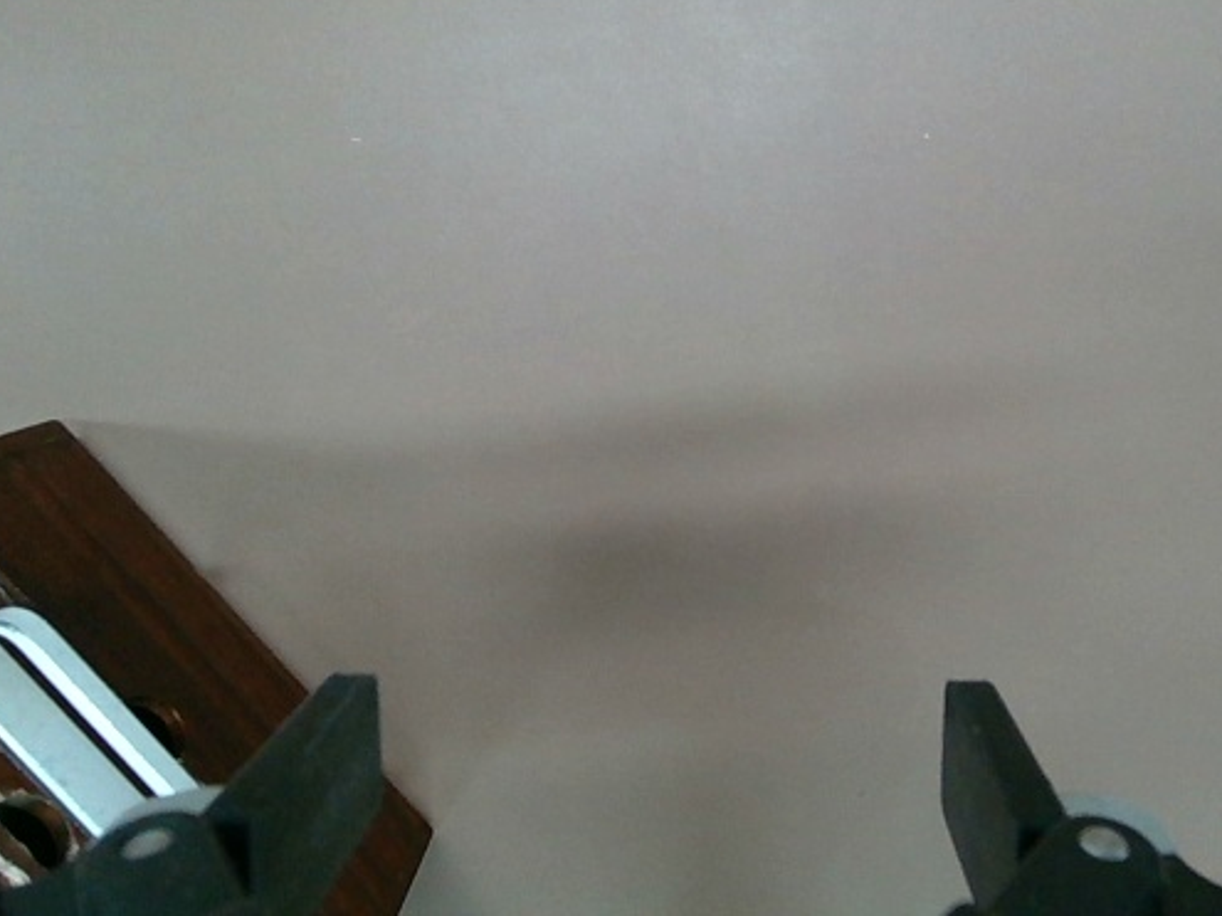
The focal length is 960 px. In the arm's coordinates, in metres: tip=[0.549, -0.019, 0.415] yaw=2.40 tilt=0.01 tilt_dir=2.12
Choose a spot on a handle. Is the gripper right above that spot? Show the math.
Handle: at (53, 707)
Spot straight below the gripper: (691, 308)
Error right in the picture ≈ -0.296 m
Error up in the picture ≈ -0.159 m
Picture right, in the arm's axes = (cos(yaw), sin(yaw)) = (cos(2.40), sin(2.40)) = (-0.737, 0.675)
Picture up, in the arm's axes = (-sin(yaw), cos(yaw)) = (-0.675, -0.737)
Move = error right * picture right + error up * picture up = -0.296 * (-0.737, 0.675) + (-0.159) * (-0.675, -0.737) = (0.325, -0.083) m
Target = tip + move = (0.549, -0.019) + (0.325, -0.083) = (0.874, -0.102) m
Distance to move = sqrt(0.325^2 + (-0.083)^2) = 0.335 m
Lined up (within 0.02 m)? 0.335 >= 0.02, so no
